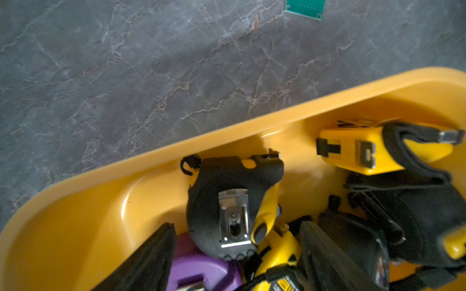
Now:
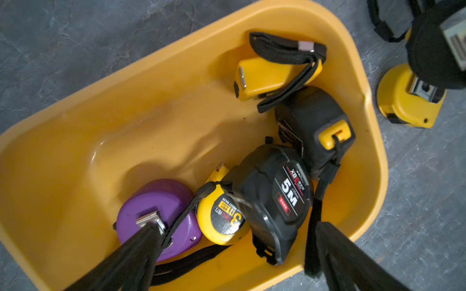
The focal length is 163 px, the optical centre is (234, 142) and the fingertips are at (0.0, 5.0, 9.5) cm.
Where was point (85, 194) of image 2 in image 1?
[112, 236]
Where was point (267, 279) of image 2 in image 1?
out of view
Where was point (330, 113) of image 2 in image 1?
[457, 210]
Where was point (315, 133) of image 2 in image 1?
[440, 235]
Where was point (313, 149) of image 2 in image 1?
[427, 249]
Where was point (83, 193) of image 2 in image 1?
[109, 234]
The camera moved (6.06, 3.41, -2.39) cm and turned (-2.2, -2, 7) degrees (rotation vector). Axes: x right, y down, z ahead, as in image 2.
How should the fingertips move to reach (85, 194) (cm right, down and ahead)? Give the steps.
Match in image 1: (112, 236)
Lens distortion: small
Corrected for the turn = (112, 236) rotated by (2.2, 2, -7) degrees = (134, 239)
Disparity in x = 134 − 85 = 49 px
Pixels from centre = 134 − 234 = -100 px
Depth = (focal length × move right − pixels from centre × move ahead) ÷ disparity = (163 × 6.06 − (-100) × (-2.39)) ÷ 49 = (987.78 − 239) ÷ 49 = 748.78 ÷ 49 = 15.3 cm
Right of the camera ≈ -14.0 cm
Down from the camera ≈ 4.7 cm
From the fingertips = (right, down, depth) − fingertips = (-14.0, 4.7, 15.3) − (0.0, 5.0, 9.5) = (-14.0, -0.3, 5.8) cm
If I closed now, would that point be between the fingertips? no
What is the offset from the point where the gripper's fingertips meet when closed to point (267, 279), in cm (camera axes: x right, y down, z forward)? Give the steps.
Match in image 1: out of view, so can't triangulate
Depth ≈ 12.2 cm
Right of the camera ≈ 2.5 cm
Down from the camera ≈ 9.7 cm
From the fingertips = (right, down, depth) − fingertips = (2.5, 9.7, 12.2) − (0.0, 5.0, 9.5) = (2.5, 4.7, 2.7) cm
If I closed now, would that point be between the fingertips? no
